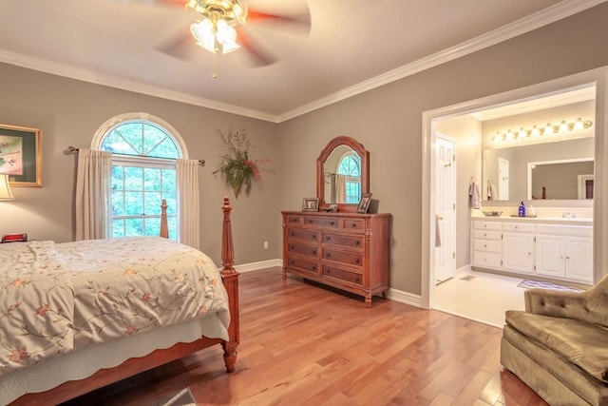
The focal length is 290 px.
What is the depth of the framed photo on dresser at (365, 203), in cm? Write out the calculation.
Endpoints: (368, 192), (361, 213)
Real size: about 27.5 cm
Apparent size = sqrt((368 - 361)^2 + (213 - 192)^2) = 22 px
Depth = focal length * real size / apparent size = 290 * 27.5 / 22 = 362.5 cm
